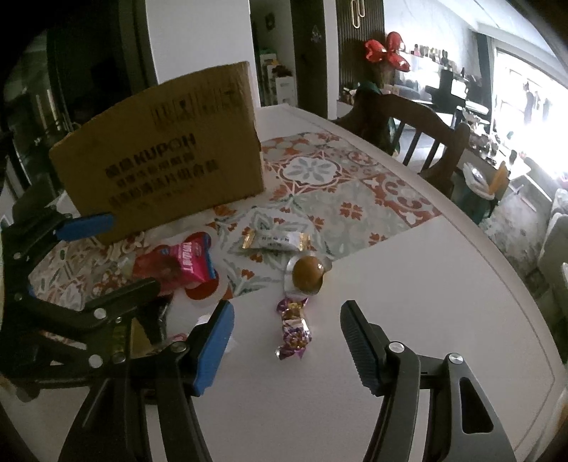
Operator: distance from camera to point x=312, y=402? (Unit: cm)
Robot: around 11.0 cm
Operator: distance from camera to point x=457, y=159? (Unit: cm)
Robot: around 32.5 cm
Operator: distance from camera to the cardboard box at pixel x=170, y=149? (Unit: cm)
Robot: around 17.3 cm
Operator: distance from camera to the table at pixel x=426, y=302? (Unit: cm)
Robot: around 14.7 cm
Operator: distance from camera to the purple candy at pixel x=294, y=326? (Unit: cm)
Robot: around 12.7 cm
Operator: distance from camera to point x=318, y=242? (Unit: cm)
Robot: around 19.7 cm
